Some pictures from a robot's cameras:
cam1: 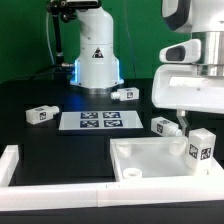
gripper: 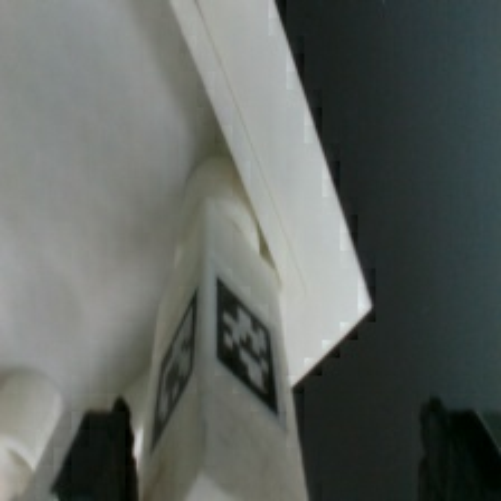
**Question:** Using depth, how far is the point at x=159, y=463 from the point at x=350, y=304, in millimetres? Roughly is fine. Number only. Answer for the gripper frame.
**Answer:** 90

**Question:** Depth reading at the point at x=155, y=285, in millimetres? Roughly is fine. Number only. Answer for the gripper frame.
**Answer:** 169

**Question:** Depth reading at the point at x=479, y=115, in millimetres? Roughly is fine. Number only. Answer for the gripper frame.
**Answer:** 159

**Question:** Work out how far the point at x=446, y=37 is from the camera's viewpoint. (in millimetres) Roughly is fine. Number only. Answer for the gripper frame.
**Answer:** 149

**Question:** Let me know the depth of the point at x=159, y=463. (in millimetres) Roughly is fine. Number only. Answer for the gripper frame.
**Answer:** 85

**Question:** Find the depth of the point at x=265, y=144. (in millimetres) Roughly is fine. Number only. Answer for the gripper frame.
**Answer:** 126

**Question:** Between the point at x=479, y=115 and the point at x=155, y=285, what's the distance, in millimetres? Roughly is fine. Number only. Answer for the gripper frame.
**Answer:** 155

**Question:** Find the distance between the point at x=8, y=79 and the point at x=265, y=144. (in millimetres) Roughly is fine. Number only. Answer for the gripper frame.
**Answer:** 104

